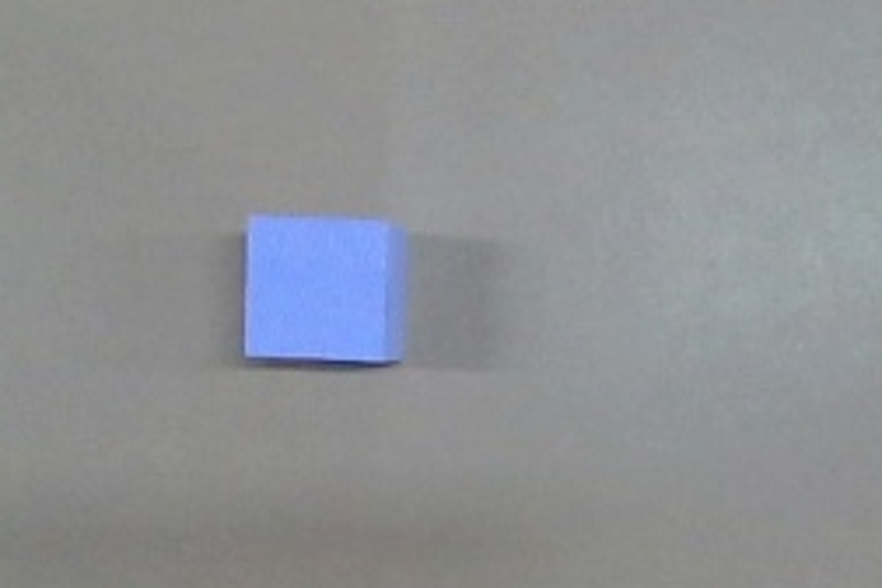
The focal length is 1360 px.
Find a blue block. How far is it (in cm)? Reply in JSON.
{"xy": [320, 274], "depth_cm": 56.9}
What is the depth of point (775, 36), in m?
0.614
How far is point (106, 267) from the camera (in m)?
0.630
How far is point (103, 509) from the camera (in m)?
0.641
